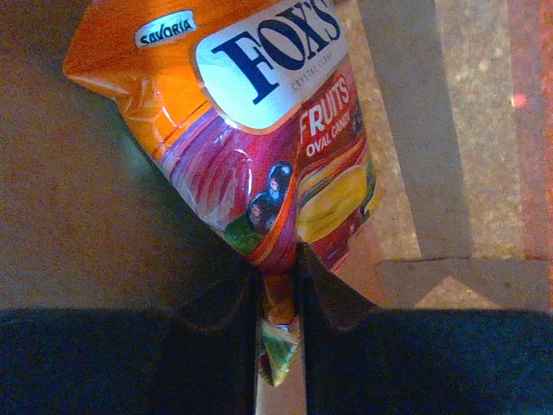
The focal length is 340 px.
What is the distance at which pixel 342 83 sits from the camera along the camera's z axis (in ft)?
0.41

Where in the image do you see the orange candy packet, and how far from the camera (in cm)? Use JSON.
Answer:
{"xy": [260, 130], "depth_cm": 9.9}

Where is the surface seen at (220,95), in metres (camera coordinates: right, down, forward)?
(-0.017, -0.032, 0.094)

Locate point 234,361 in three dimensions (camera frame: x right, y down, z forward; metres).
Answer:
(-0.009, 0.027, 0.061)

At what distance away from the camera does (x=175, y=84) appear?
9.0 centimetres

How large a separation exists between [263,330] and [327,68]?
0.312 feet

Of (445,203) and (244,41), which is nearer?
(244,41)

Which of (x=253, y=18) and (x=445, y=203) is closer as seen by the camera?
(x=253, y=18)

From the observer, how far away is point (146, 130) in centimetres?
9.2

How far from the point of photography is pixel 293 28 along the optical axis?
109 millimetres

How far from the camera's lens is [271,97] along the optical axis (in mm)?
101

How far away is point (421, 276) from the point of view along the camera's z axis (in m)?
0.21

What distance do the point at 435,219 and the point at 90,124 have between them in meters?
0.17

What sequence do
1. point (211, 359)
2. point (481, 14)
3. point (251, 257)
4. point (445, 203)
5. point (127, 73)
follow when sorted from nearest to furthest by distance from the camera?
point (211, 359), point (127, 73), point (251, 257), point (481, 14), point (445, 203)

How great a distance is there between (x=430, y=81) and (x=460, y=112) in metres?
0.02

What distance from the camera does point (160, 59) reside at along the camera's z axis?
90 mm

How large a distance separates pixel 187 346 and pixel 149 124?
0.07 metres

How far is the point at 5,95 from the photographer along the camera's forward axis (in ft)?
0.24
